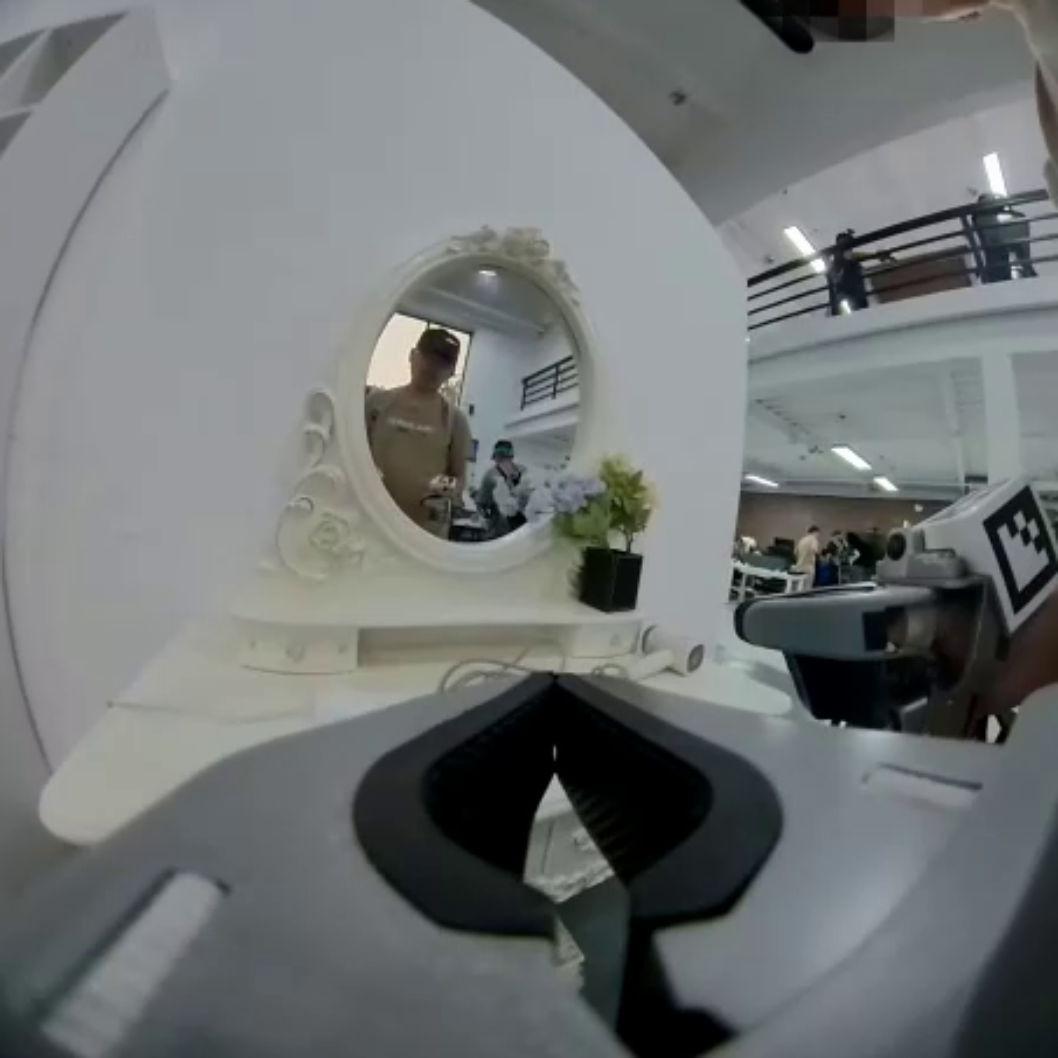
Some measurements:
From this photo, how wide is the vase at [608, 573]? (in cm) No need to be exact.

13 cm

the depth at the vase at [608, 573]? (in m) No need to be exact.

0.71 m

